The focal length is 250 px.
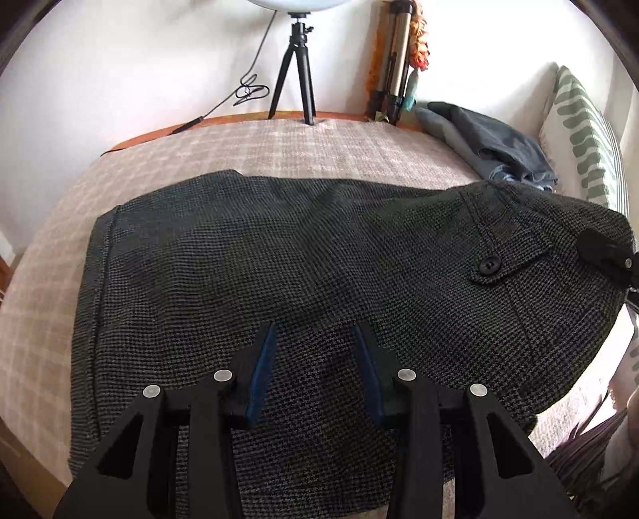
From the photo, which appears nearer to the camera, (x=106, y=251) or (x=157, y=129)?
(x=106, y=251)

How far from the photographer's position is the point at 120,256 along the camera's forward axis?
146 mm

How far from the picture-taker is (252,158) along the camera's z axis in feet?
0.949

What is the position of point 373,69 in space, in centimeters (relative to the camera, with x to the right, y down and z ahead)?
(12.1, -40.4, 38.1)

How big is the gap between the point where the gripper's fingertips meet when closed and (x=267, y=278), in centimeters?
4.1

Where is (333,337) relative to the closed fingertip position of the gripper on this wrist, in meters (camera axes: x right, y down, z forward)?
(0.010, 0.003, -0.005)

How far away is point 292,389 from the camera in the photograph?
11.0 centimetres

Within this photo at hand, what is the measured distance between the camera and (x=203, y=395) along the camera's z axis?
0.065 metres

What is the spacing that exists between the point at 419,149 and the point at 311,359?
1.284 ft

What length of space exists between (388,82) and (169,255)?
0.487m

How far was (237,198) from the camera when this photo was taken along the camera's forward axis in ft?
0.638

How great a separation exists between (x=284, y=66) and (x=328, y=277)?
1.356 feet

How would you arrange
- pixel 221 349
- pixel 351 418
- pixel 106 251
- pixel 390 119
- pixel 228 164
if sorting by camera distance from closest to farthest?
pixel 351 418
pixel 221 349
pixel 106 251
pixel 228 164
pixel 390 119

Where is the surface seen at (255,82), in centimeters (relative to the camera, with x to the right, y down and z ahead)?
(-12.7, -38.6, 40.7)

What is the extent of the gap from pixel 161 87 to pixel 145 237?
18.87 inches

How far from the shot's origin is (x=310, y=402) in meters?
0.107

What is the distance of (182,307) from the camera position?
0.131 metres

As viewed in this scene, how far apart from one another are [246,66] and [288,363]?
54.5cm

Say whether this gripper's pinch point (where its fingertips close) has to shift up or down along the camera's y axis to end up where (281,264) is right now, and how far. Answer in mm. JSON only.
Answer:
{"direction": "up", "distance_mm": 35}

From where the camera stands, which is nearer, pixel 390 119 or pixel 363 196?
pixel 363 196

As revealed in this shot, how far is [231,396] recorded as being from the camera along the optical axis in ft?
0.224

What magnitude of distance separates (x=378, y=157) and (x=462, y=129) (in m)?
0.192

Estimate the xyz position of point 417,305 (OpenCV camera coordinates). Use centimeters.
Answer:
(6.0, 2.4, 13.5)

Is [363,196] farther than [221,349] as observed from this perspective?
Yes

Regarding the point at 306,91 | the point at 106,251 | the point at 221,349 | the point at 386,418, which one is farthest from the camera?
the point at 306,91

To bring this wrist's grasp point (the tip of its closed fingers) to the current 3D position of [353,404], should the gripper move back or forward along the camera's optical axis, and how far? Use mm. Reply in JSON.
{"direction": "back", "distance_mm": 26}

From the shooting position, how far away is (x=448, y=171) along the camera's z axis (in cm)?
32.3
